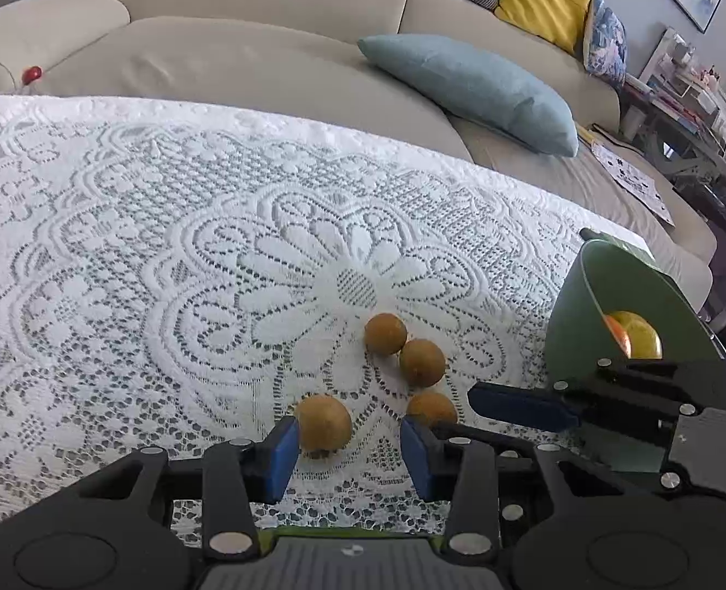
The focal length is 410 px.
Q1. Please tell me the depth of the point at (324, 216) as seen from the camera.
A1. 316 millimeters

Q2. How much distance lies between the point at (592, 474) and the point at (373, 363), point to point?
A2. 161 millimeters

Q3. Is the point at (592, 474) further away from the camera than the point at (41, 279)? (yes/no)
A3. no

